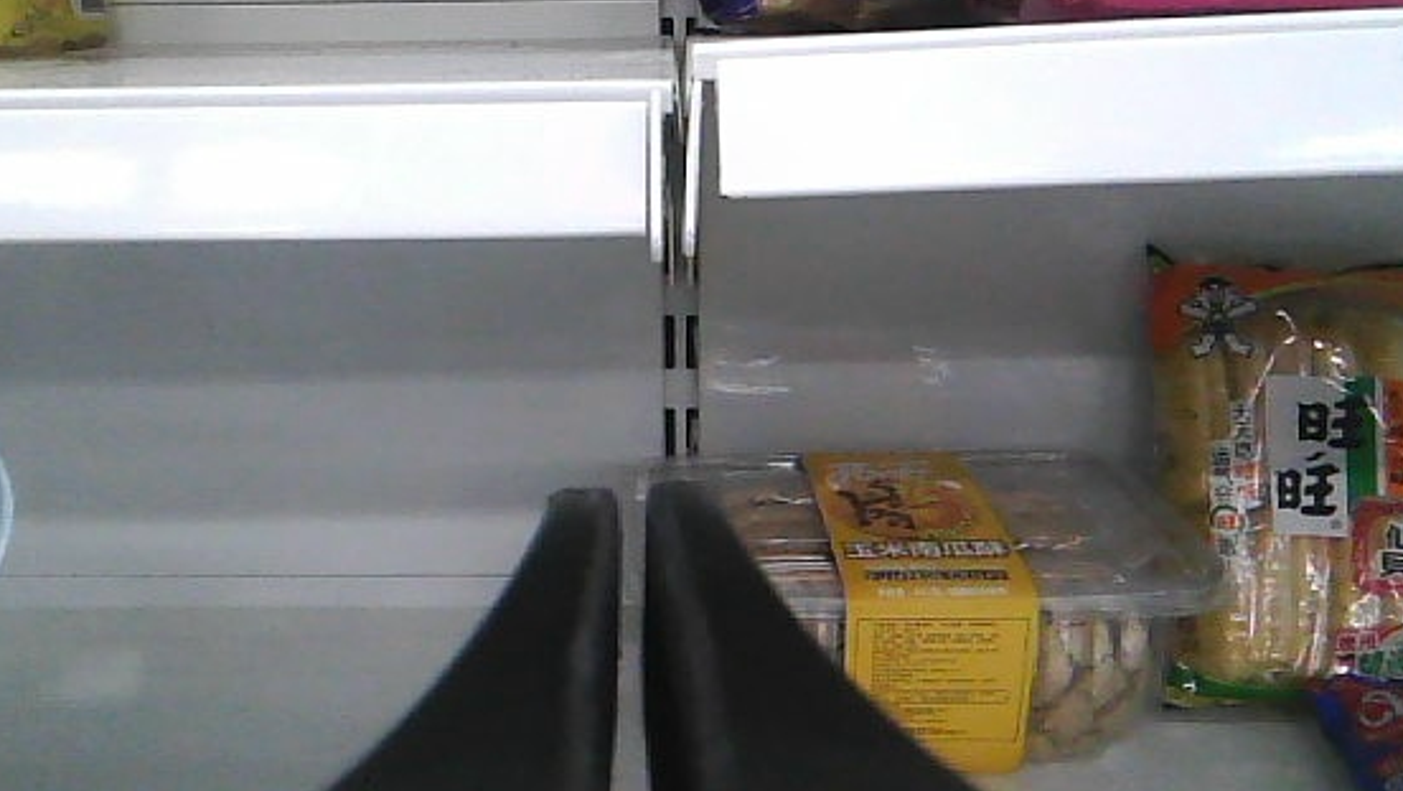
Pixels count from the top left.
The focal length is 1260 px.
Is the box seen at (1114, 560) closer to the image's left edge than to its right edge?
No.
Suppose the biscuit bag seen at (1294, 375) gets nudged to the left in the picture; would it end up more centred?
Yes.
